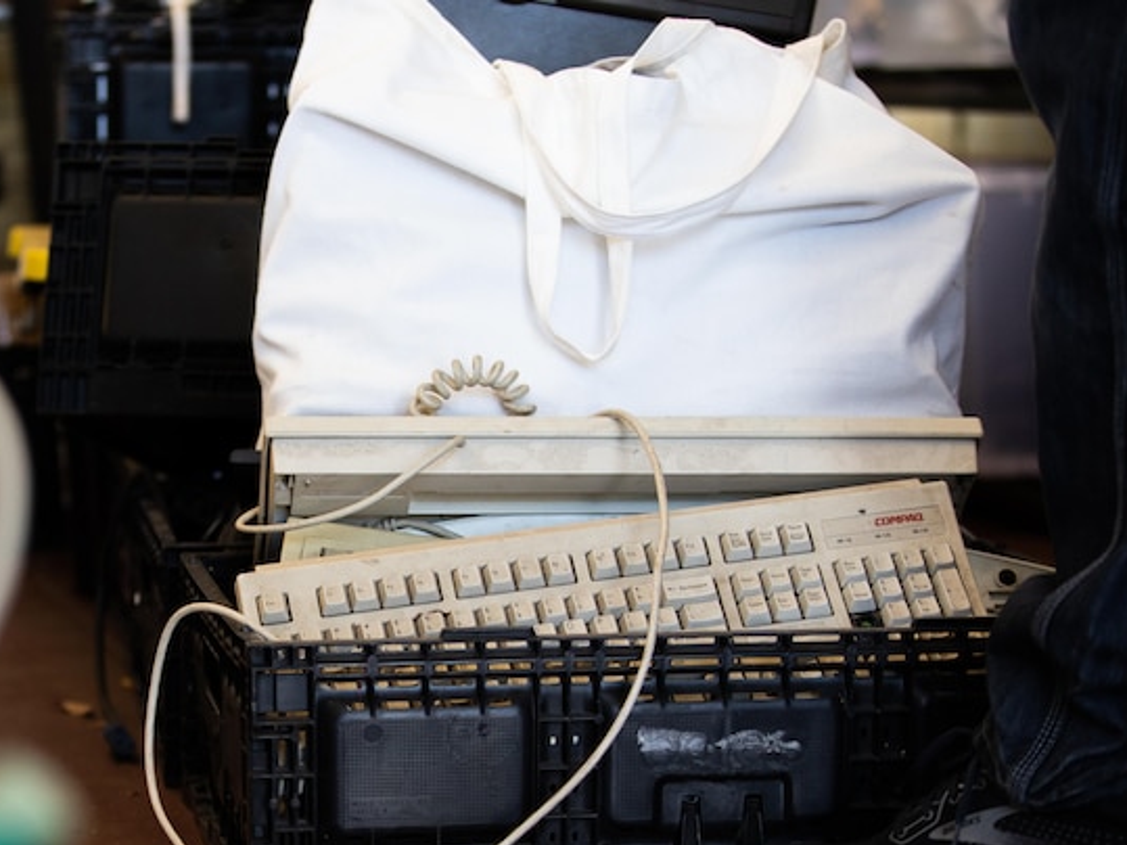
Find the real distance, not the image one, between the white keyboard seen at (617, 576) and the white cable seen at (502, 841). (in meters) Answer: Roughly 0.2 metres in a straight line.
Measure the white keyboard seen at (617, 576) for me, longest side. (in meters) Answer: That's around 0.5 metres.
